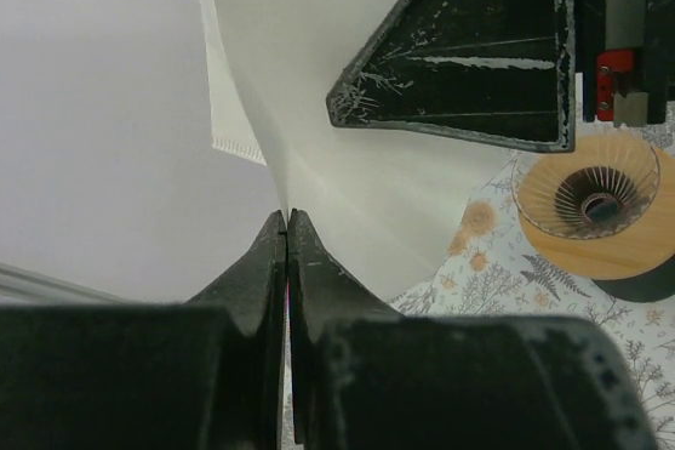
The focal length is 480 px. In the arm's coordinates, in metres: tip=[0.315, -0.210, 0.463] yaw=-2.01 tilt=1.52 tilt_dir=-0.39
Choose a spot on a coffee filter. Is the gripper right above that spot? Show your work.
Coffee filter: at (299, 50)
Where the gripper would land: (376, 272)
Offset right in the picture ~ 0.014 m, ignoring height (the point only appears left of the landing spot because of the viewpoint)
Offset up in the picture ~ 0.062 m
Picture right, in the arm's axes = (cos(yaw), sin(yaw)) = (cos(-2.01), sin(-2.01)) = (-0.425, -0.905)
Picture up, in the arm's axes = (-sin(yaw), cos(yaw)) = (0.905, -0.425)
Move = offset right * picture right + offset up * picture up = 0.014 * (-0.425, -0.905) + 0.062 * (0.905, -0.425) = (0.050, -0.039) m
New position = tip + move = (0.315, -0.210) + (0.050, -0.039) = (0.365, -0.249) m
Distance to move = sqrt(0.050**2 + (-0.039)**2) = 0.063 m
Lined up (within 0.02 m)? 0.063 >= 0.02, so no
